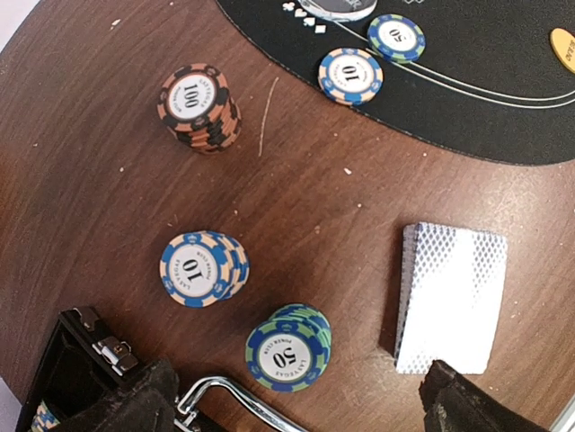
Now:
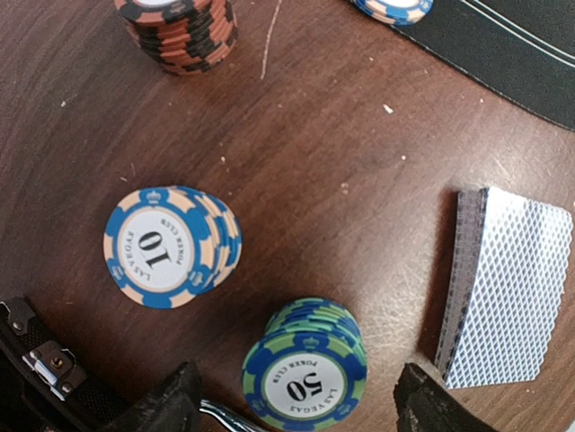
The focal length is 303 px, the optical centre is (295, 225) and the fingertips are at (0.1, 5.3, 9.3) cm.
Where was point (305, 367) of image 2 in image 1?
[284, 343]
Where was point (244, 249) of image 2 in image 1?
[251, 271]
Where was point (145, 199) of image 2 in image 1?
[186, 239]
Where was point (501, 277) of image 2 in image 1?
[435, 289]
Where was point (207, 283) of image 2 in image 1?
[225, 291]
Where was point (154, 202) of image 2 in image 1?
[192, 242]
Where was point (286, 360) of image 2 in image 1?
[271, 338]
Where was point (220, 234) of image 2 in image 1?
[234, 261]
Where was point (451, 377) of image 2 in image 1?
[400, 364]
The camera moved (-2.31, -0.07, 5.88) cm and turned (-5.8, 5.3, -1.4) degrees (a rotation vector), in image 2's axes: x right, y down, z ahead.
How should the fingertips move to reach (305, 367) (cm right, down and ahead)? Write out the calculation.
Match in image 1: (284, 343)
Lens distortion: small
Without the rotation = (284, 343) rotated by (5.8, -5.3, 1.4) degrees = (254, 309)
Shift in y = 309 - 367 = -58 px
Pixels from centre = 309 - 225 = 84 px
Depth = (focal length · move down - pixels from centre · move ahead) / shift = (303 · (-0.07) - 84 · 5.88) / (-58) = (-21.21 - 493.92) / (-58) = -515.13 / (-58) = 8.9 cm
Right of the camera ≈ 0.3 cm
Down from the camera ≈ 4.5 cm
Offset = (right, down, depth) - fingertips = (0.3, 4.5, 8.9) - (0.1, 5.3, 9.3) = (0.2, -0.8, -0.4) cm
If I closed now, would that point be between the fingertips? yes
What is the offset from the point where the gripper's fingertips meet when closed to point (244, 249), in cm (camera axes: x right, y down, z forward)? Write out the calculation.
Match in image 1: (251, 271)
Lens distortion: small
Without the rotation = (251, 271) rotated by (5.8, -5.3, 1.4) degrees = (222, 239)
Shift in x = 222 - 244 = -22 px
Pixels from centre = 222 - 295 = -73 px
Depth = (focal length · move right - pixels from centre · move ahead) / shift = (303 · (-2.31) - (-73) · 5.88) / (-22) = (-699.93 - (-429.24)) / (-22) = -270.69 / (-22) = 12.3 cm
Right of the camera = (x - centre x) · depth / focal length = (244 - 295) · 12.3 / 303 = -2.1 cm
Down from the camera = (y - centre y) · depth / focal length = (249 - 225) · 12.3 / 303 = 1.0 cm
Offset = (right, down, depth) - fingertips = (-2.1, 1.0, 12.3) - (0.1, 5.3, 9.3) = (-2.2, -4.3, 3.0) cm
If I closed now, would that point be between the fingertips? no
